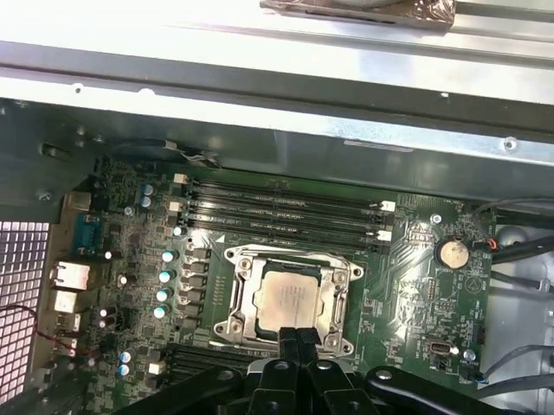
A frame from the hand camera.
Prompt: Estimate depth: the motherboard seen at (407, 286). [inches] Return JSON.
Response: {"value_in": 9.9}

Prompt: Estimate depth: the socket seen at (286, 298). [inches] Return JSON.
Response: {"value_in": 9.7}

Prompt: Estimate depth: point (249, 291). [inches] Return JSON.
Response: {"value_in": 9.9}

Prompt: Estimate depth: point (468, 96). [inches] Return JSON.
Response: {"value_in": 4.2}

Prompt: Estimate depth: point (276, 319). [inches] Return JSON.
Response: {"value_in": 9.7}

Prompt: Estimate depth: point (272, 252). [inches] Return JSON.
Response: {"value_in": 10.0}

